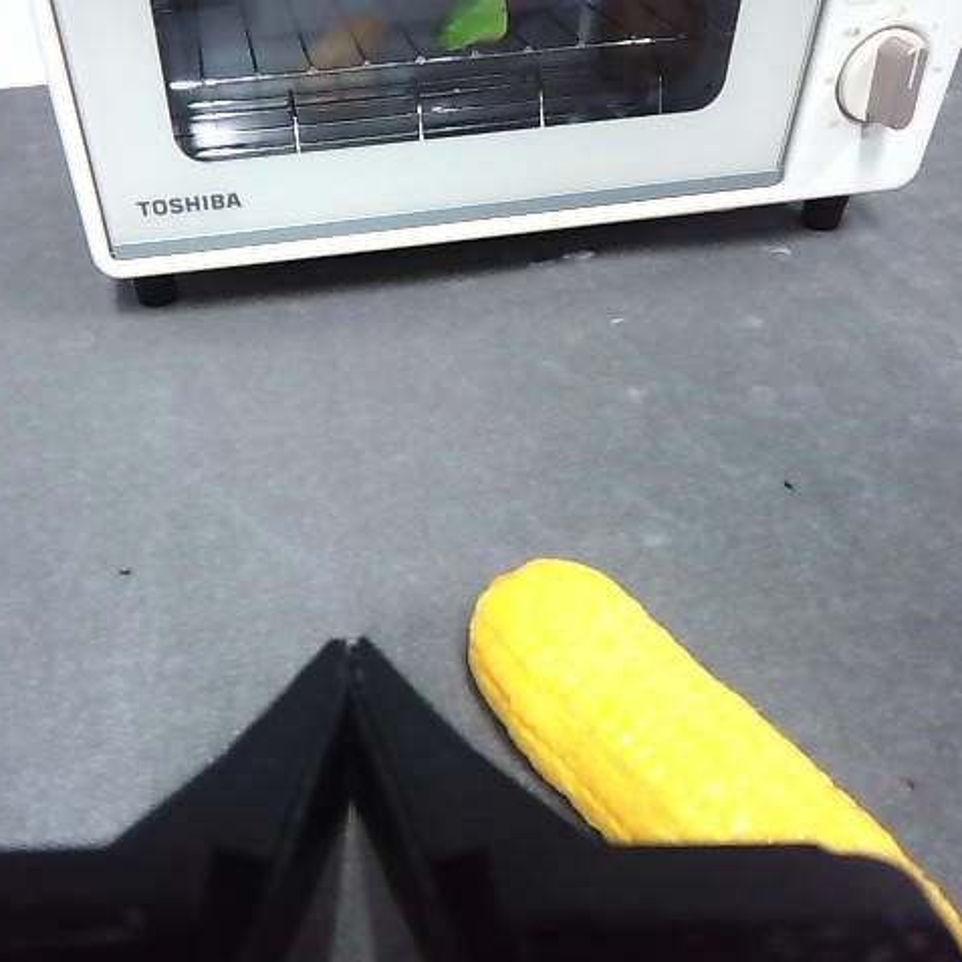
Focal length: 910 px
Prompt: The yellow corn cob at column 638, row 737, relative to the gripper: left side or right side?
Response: right

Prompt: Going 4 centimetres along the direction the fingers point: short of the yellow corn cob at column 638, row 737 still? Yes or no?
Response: yes

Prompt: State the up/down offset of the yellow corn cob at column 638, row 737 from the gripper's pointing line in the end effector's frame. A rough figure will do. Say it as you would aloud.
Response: four centimetres down

